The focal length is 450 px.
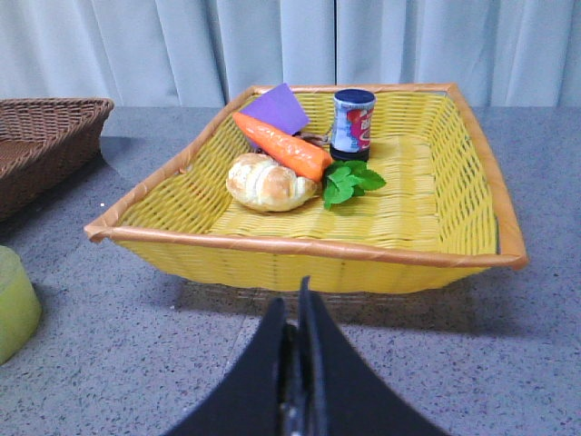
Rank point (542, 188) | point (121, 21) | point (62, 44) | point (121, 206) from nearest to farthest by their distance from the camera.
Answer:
point (121, 206), point (542, 188), point (121, 21), point (62, 44)

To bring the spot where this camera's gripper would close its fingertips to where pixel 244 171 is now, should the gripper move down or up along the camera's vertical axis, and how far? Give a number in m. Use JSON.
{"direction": "up", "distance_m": 0.068}

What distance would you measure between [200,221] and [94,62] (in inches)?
20.76

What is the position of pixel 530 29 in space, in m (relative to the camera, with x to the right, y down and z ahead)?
(0.340, -0.249, 0.631)

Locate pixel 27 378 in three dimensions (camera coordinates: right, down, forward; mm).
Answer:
(-179, 117, 310)

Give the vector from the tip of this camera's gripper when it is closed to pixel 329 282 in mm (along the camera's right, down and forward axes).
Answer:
(26, 21, 199)

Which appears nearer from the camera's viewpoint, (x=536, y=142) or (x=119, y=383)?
(x=119, y=383)

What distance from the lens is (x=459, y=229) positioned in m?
0.360

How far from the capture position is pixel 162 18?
0.719m

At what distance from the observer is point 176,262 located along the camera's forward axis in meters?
0.329

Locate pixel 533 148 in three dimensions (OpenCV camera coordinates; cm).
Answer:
(31.1, -7.5, 57.0)

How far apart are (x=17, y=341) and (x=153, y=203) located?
14.2 cm

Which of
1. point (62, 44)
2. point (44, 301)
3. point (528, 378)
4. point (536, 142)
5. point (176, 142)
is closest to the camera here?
point (528, 378)

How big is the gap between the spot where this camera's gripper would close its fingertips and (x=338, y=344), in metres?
0.031

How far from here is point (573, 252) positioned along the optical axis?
388 mm

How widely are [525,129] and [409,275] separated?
0.438 m

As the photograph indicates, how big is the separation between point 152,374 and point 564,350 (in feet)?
0.906

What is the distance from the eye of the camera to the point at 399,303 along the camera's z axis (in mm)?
346

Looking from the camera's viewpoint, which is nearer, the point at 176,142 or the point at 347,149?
the point at 347,149

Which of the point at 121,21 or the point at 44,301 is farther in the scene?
the point at 121,21

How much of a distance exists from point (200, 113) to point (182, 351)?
525 millimetres

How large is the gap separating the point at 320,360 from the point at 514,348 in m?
0.275

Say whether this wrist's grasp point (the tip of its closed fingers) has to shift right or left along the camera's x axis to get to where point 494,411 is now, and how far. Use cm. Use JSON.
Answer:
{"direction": "right", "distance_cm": 11.9}

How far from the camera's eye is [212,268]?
12.78 inches

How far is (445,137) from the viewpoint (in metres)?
0.514

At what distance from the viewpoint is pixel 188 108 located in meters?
0.802

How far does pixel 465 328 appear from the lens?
1.055 ft
